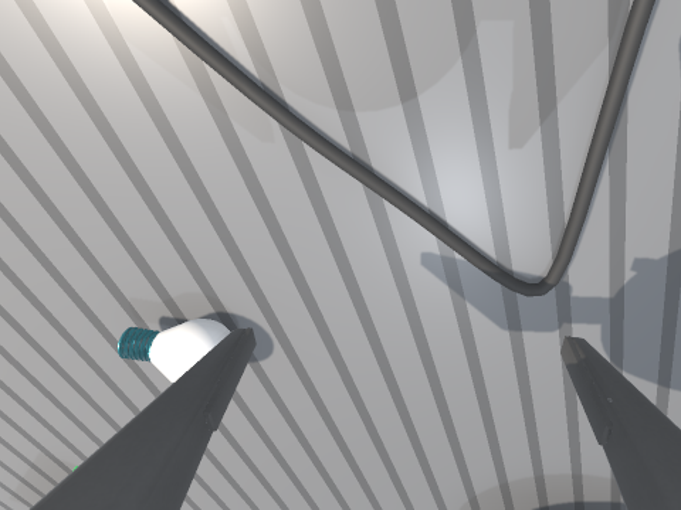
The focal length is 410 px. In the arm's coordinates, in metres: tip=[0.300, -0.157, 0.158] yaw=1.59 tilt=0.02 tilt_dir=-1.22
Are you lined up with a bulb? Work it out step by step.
Bulb: pixel (172, 344)
Going straight down, the gripper lands at: (412, 217)
Error right in the image ≈ -0.097 m
Error up in the image ≈ -0.049 m
Image right, in the arm's axes = (cos(yaw), sin(yaw)) = (cos(1.59), sin(1.59)) = (-0.019, 1.000)
Image up, in the arm's axes = (-sin(yaw), cos(yaw)) = (-1.000, -0.019)
Move = error right · image right + error up · image up = -0.097 · (-0.019, 1.000) + (-0.049) · (-1.000, -0.019) = (0.051, -0.096) m
Goal = tip + move = (0.300, -0.157) + (0.051, -0.096) = (0.351, -0.253) m
Length of the move = √(0.051² + (-0.096)²) = 0.109 m
Lined up (within 0.02 m)? 0.109 ≥ 0.02, so no
